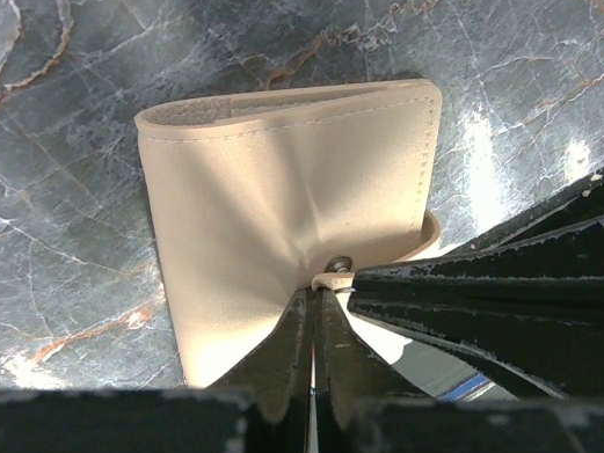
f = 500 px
1. Distance of the spot at pixel (252, 100) from the lens?
4.7 inches
2. What distance is the spot at pixel (271, 322) from the camera at?
5.9 inches
3. How far off is the spot at pixel (499, 121) from whoever took this picture?
6.2 inches
4. Depth of the spot at pixel (335, 150) from the viewer?
5.0 inches
5. Along the viewing direction, how far away is the spot at pixel (373, 83)?
5.2 inches
6. Give me the direct distance from the spot at pixel (499, 121) to the spot at pixel (252, 100).
3.3 inches
